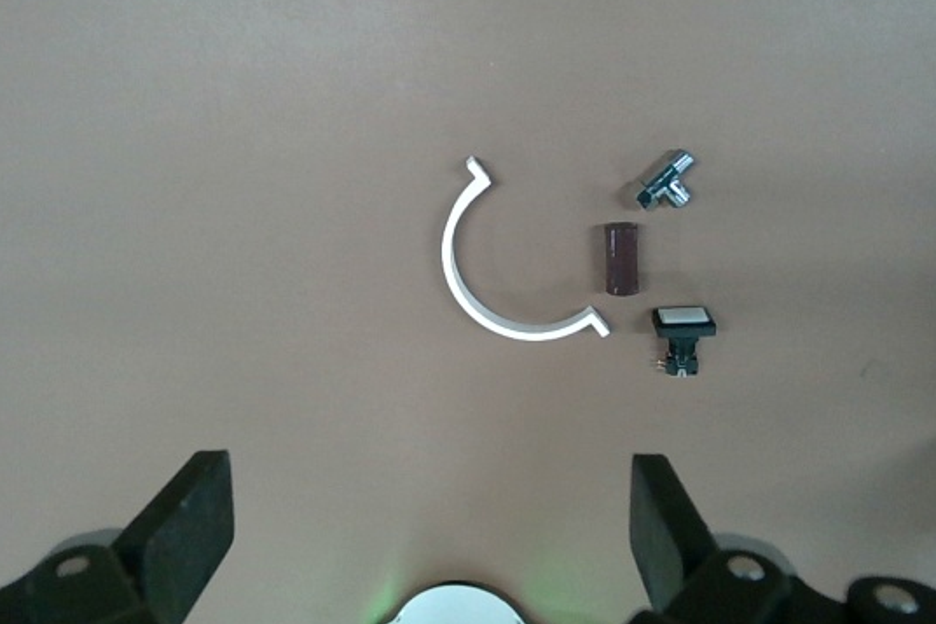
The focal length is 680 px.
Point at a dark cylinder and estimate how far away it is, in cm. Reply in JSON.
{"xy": [620, 236], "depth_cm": 58.9}
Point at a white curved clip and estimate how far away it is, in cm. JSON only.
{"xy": [496, 324], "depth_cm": 61.9}
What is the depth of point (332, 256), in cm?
63.8
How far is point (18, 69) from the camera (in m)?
0.621
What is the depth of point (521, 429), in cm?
66.1
